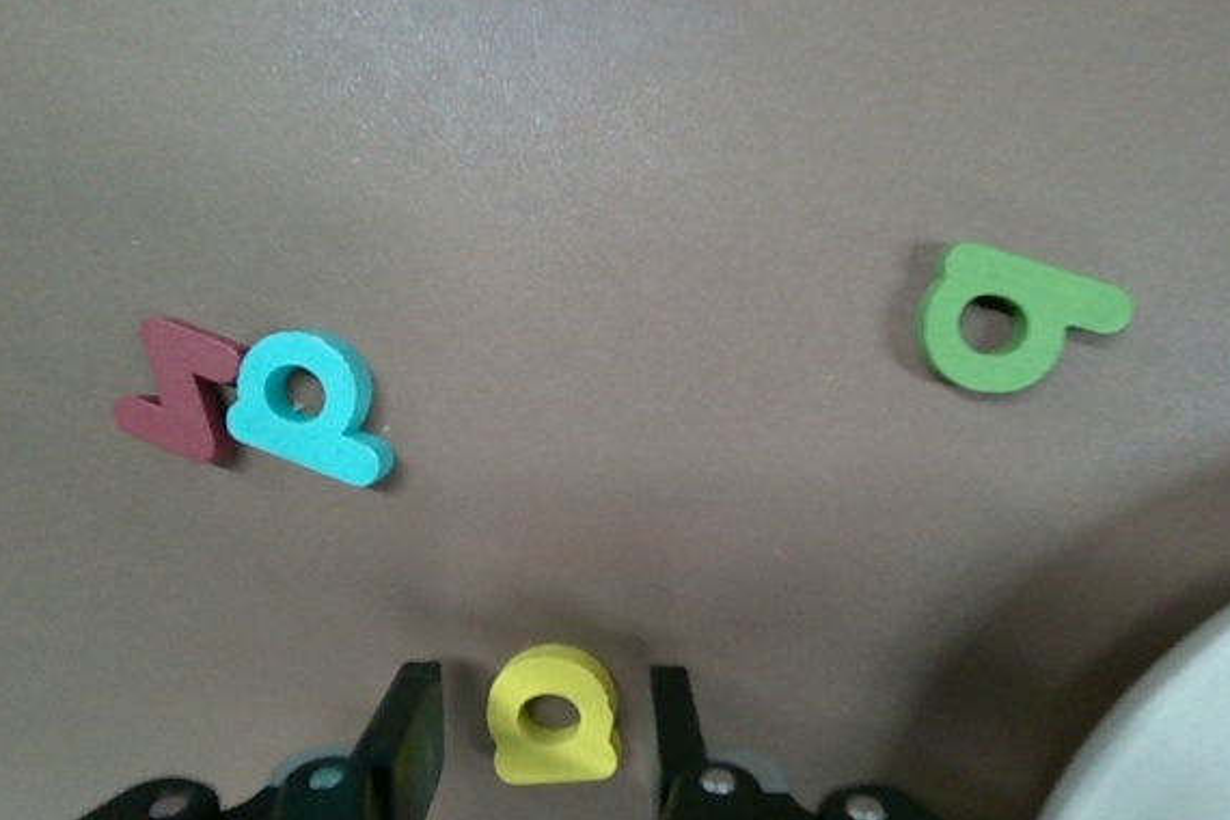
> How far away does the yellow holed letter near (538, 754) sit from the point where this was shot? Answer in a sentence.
Relative to the camera, the yellow holed letter near (538, 754) sits at a depth of 16.0 centimetres.
